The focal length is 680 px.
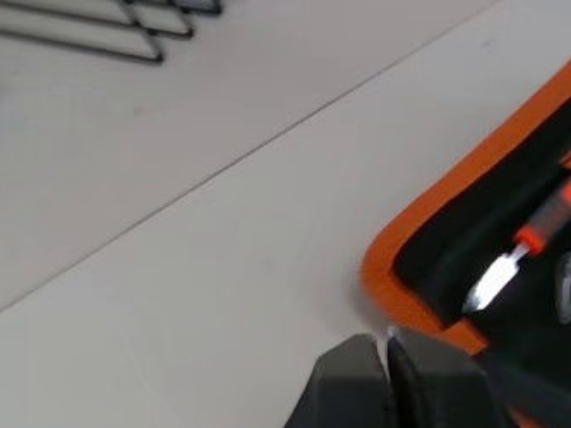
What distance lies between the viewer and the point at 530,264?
0.209 metres

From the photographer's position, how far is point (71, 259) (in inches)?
8.93

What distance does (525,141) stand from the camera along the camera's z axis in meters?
0.233

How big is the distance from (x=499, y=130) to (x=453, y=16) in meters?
0.134

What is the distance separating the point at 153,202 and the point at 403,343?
0.176 m

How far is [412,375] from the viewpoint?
7.4 centimetres

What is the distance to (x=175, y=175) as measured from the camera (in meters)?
0.259

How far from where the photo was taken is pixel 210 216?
23.7cm

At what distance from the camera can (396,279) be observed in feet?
0.661

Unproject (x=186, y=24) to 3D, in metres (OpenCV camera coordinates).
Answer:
(-0.049, -0.093, 0.347)

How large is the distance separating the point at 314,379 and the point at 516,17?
312 mm

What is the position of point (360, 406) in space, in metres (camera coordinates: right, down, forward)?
(0.008, 0.020, 0.067)

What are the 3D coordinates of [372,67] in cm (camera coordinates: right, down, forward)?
(4.0, -6.6, 31.1)

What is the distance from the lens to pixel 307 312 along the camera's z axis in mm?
194

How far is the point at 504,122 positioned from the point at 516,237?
4.6cm

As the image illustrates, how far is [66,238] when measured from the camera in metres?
0.235

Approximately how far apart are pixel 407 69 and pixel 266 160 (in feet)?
0.292

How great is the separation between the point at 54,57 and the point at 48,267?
15.1cm
